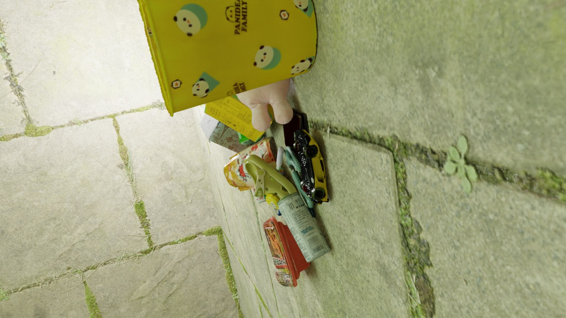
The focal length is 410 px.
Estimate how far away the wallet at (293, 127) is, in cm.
86.1
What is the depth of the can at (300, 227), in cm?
88.5
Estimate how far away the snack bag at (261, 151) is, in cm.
113.0
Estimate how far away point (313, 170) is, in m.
0.762
